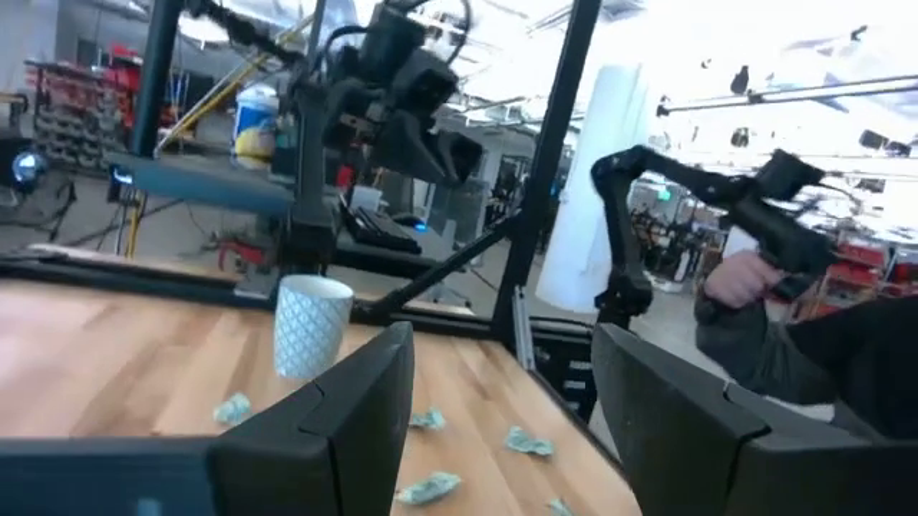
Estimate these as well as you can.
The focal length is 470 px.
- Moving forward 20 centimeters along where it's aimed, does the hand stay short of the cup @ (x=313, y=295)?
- Yes
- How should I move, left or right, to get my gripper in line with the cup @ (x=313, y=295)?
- Looks like left.
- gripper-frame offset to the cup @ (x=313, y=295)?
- Shift 16.9 centimeters left, 14.4 centimeters down and 34.9 centimeters forward.
